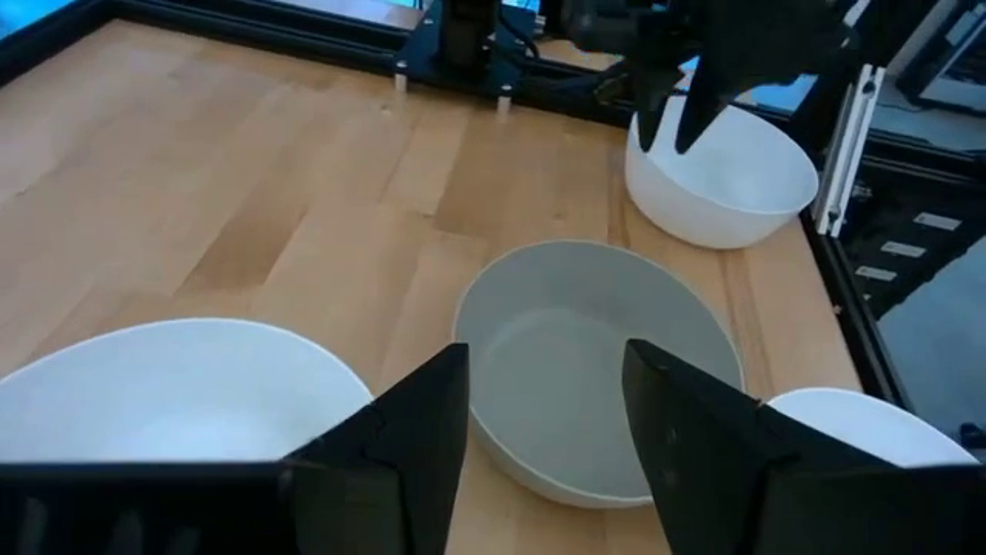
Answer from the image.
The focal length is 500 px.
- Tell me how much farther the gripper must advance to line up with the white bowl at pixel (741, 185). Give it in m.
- 0.367 m.
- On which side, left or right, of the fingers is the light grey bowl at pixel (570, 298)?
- Right.
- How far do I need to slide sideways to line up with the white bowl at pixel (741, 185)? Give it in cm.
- Right by 21.5 cm.
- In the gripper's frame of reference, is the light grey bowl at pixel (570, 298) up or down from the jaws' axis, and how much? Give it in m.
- Down by 0.069 m.
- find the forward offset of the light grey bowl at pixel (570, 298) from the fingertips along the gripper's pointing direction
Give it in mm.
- 214 mm.
